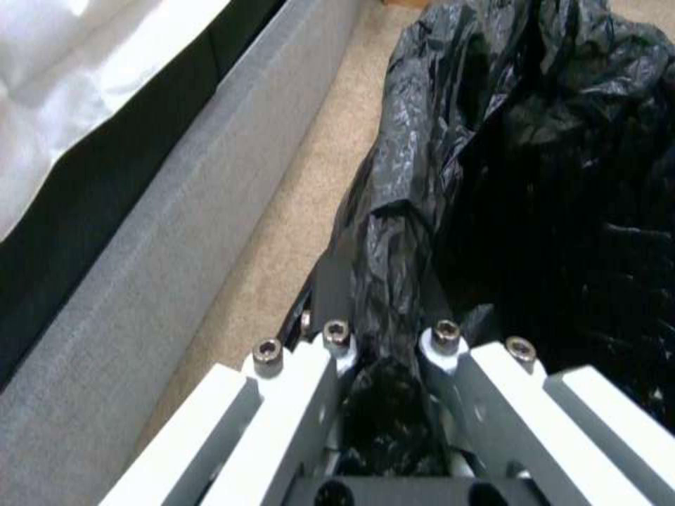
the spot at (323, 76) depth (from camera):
70.9 cm.
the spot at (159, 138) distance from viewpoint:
36.5 cm.
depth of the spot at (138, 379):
37.6 cm.
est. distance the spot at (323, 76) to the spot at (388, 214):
65.7 cm.
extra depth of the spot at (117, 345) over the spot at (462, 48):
18.6 cm.
